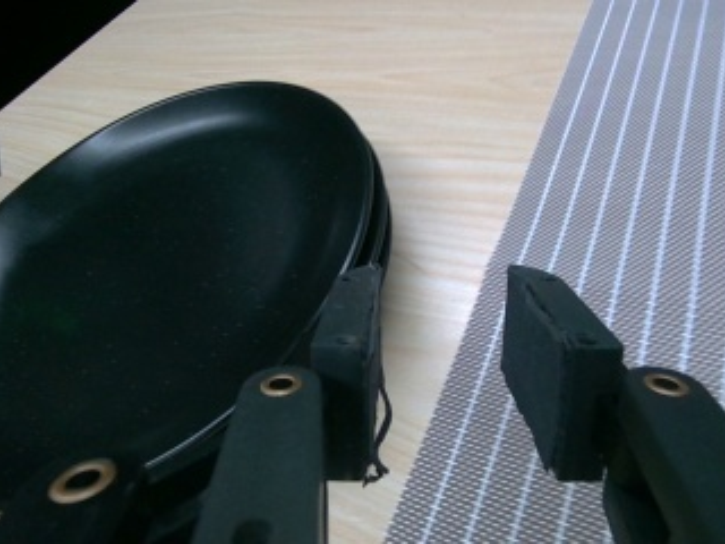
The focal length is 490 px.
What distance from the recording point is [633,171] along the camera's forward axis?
8.26 inches

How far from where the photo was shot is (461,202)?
23.1 centimetres

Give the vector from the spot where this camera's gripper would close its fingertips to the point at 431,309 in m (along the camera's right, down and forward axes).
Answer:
(0.011, 0.009, 0.091)

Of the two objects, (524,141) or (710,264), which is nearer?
(710,264)

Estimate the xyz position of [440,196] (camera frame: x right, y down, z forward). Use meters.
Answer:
(0.039, -0.037, 0.238)

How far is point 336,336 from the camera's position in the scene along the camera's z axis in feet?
0.246

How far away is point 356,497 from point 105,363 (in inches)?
4.95

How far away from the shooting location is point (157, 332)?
8.72 inches

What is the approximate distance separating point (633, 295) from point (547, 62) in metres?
0.162

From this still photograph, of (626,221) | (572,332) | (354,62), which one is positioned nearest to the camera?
(572,332)

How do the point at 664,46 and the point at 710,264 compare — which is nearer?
the point at 710,264

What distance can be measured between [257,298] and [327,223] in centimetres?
4.4

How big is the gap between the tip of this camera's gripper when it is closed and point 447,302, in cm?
9.2

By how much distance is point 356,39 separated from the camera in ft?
1.171

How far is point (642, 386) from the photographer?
67 millimetres

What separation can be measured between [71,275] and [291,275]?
0.120 m

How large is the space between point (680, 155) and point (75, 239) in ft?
0.972

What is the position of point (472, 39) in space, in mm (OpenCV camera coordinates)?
(71, -149, 311)

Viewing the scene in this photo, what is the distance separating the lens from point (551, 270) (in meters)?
0.193

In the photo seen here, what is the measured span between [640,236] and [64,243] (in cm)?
27.6

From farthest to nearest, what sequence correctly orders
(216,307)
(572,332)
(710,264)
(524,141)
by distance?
1. (524,141)
2. (216,307)
3. (710,264)
4. (572,332)

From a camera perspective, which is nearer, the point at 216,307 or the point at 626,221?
the point at 626,221

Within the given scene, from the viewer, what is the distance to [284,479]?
0.174 feet

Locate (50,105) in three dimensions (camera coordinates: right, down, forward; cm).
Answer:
(-27.2, -14.6, 45.0)

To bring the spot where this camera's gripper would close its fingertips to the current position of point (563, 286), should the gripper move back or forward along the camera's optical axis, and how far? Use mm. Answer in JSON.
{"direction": "back", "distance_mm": 22}

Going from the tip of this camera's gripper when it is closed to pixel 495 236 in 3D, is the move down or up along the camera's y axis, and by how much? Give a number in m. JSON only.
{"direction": "up", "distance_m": 0.022}

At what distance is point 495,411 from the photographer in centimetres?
16.9
